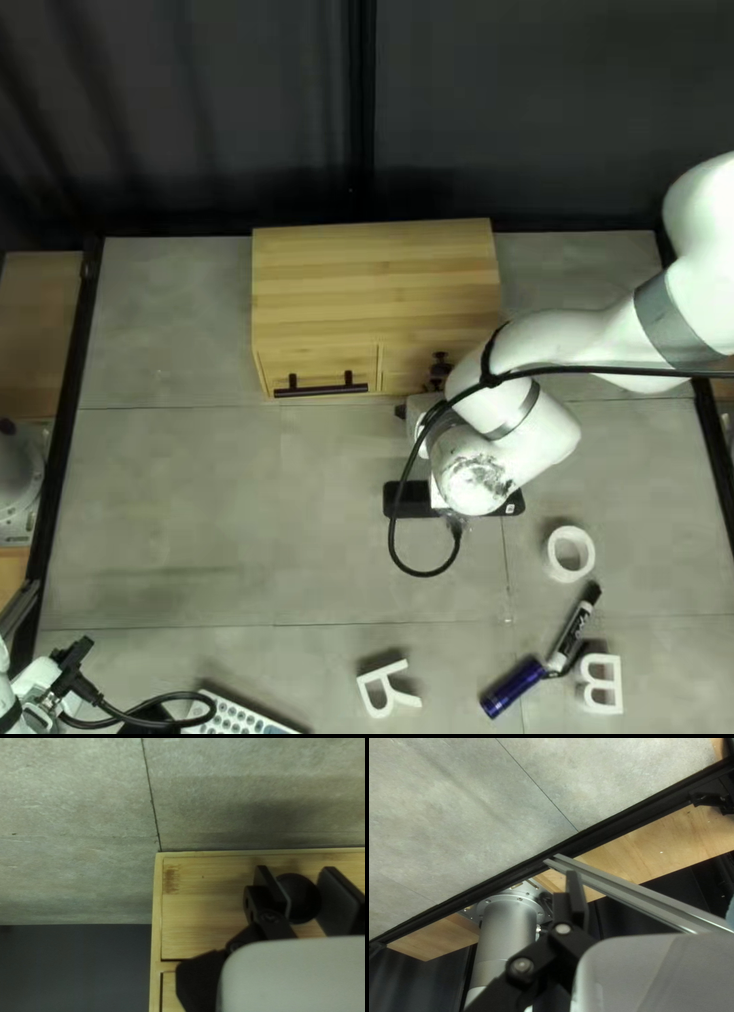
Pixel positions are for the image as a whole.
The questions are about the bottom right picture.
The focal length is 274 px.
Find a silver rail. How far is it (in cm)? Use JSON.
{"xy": [627, 892], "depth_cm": 26.6}
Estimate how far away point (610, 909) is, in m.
0.568
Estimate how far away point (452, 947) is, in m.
0.656
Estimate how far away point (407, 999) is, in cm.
78.2
